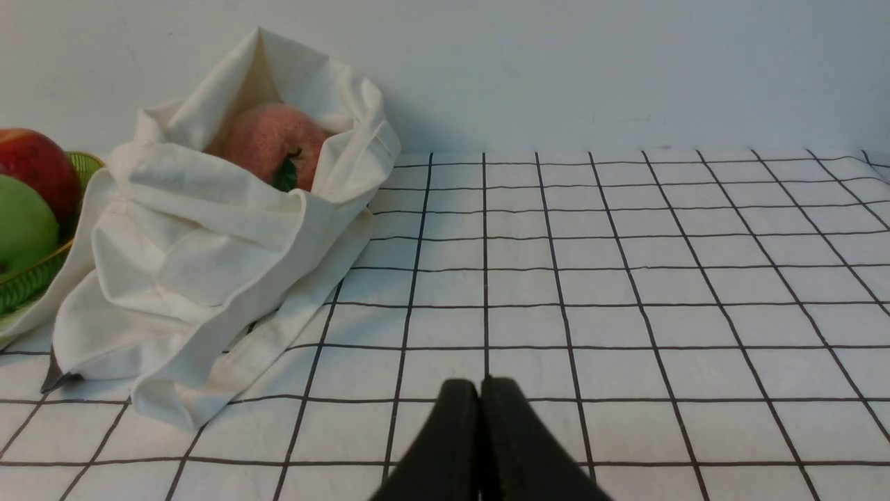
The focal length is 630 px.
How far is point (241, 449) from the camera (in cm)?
31.6
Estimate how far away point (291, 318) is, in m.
0.392
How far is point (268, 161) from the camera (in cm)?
46.9
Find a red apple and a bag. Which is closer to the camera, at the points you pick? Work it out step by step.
Red apple: at (35, 162), depth ≈ 45.9 cm
Bag: at (211, 249), depth ≈ 36.9 cm
Depths: 36.9 < 45.9
Closer to the camera: bag
